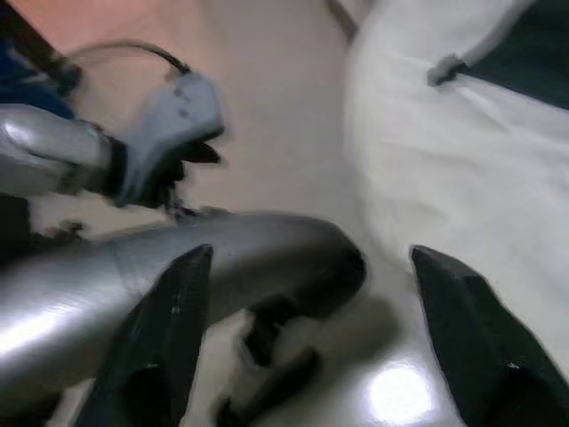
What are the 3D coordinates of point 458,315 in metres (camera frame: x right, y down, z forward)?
(0.040, 0.025, 0.083)

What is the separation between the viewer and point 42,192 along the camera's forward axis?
0.859ft

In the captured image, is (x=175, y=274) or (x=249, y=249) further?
(x=249, y=249)

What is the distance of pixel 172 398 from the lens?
0.07 meters

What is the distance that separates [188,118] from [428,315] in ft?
0.69

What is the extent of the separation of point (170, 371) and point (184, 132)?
8.24 inches

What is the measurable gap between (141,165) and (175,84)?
65mm

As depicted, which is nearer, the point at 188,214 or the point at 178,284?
the point at 178,284

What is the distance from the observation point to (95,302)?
0.690 feet

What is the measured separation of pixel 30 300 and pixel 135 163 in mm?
117

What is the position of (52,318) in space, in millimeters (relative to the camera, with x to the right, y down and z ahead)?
(-130, 61, 199)

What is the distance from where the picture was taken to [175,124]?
0.834 ft

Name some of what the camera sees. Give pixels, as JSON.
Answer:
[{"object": "white blanket", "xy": [463, 179]}]

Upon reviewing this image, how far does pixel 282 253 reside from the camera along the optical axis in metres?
0.28

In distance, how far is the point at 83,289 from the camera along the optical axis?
0.691 feet

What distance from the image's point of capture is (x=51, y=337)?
19.7cm

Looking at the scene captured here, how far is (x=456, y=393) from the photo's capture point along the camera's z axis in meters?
0.08
